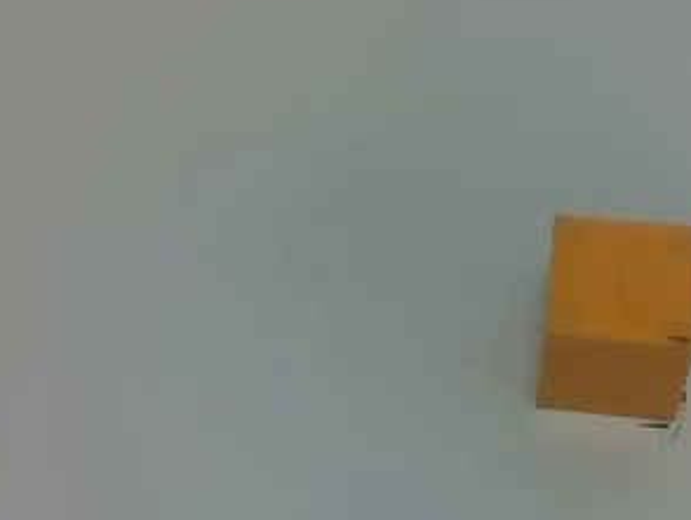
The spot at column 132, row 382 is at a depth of 414 millimetres.
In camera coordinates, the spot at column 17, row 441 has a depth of 404 millimetres.
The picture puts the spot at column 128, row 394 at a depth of 412 millimetres.
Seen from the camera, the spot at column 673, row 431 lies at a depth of 392 millimetres.
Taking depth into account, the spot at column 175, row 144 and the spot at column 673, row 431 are 184 millimetres apart.
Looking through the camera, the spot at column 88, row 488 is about 394 millimetres away.
